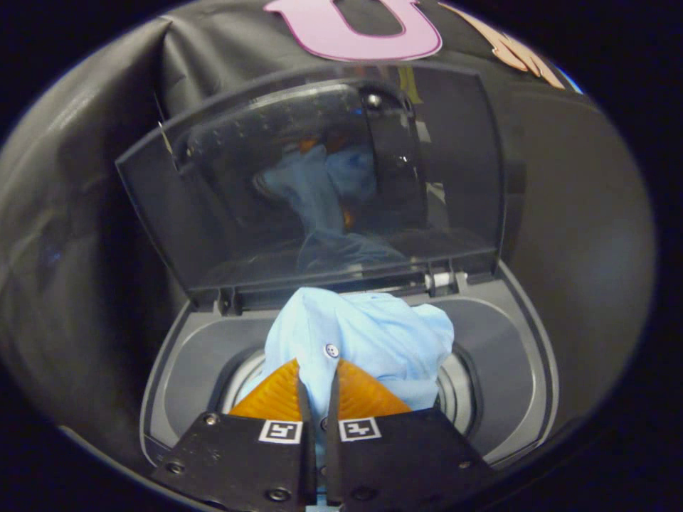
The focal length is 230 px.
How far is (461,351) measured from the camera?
219 millimetres

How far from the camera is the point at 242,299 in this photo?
25.5 centimetres

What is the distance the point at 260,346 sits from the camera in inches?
10.20

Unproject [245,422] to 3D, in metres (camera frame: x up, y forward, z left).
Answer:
(-0.067, 0.057, 0.033)

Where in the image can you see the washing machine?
(501,370)

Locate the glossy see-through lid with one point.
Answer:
(316,178)

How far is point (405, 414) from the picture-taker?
64mm

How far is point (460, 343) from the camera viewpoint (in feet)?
0.72

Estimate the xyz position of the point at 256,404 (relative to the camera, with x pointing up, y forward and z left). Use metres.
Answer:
(-0.073, 0.076, 0.035)

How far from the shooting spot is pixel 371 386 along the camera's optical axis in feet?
0.32

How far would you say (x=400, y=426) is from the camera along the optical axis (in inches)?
2.26

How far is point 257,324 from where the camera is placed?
24.8cm
